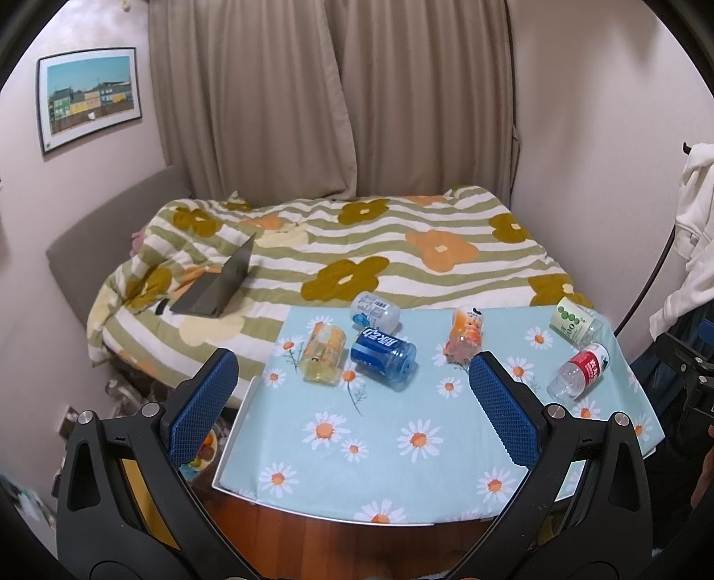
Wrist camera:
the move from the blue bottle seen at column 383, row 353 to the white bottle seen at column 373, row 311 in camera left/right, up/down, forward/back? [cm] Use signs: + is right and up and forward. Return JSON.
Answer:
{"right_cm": -1.0, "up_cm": 5.3, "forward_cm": 7.9}
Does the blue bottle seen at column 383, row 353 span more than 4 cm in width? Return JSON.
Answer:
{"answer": true}
